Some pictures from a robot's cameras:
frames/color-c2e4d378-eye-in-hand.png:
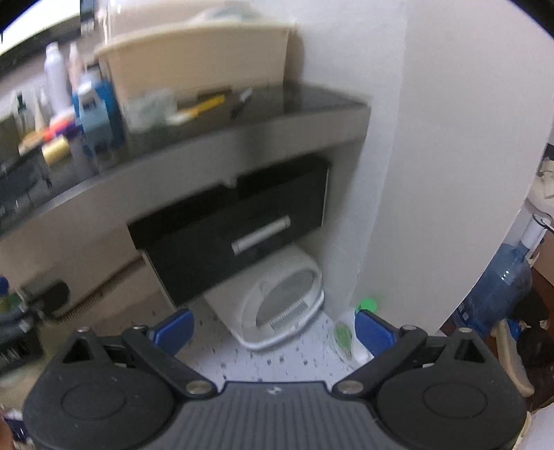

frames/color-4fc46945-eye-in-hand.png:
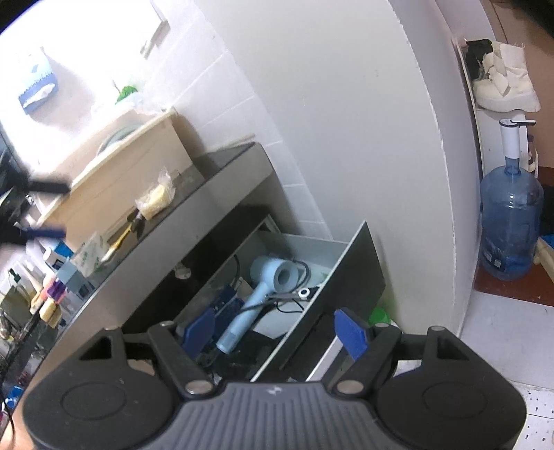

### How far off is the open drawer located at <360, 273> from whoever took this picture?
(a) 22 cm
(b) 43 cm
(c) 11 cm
(b)

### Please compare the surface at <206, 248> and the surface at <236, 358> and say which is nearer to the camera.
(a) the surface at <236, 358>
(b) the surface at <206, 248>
(a)

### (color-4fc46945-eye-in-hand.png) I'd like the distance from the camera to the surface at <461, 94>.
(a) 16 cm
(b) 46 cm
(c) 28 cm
(b)

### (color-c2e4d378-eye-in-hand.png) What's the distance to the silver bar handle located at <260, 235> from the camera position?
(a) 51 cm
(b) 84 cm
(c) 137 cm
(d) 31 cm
(a)

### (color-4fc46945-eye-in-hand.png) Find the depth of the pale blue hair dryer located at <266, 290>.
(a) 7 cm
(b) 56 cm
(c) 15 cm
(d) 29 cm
(b)

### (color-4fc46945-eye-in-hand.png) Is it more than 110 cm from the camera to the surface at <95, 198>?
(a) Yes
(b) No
(b)

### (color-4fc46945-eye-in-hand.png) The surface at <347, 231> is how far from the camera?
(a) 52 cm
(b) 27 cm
(a)

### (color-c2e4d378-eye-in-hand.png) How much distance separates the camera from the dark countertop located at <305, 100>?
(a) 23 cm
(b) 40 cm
(b)

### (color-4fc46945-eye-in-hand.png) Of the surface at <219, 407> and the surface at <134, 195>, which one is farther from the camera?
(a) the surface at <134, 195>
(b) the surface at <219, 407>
(a)

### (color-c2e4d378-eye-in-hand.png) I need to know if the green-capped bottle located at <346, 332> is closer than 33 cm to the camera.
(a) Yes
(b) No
(b)

